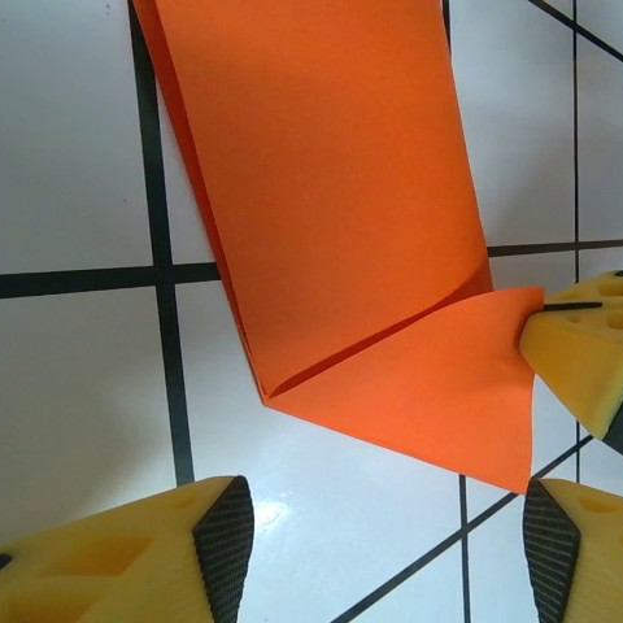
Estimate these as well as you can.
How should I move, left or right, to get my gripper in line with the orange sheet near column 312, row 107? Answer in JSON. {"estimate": "left"}
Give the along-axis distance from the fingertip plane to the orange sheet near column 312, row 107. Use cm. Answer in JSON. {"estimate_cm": 6.9}
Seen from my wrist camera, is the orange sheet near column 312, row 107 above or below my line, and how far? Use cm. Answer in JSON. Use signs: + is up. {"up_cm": 6.2}
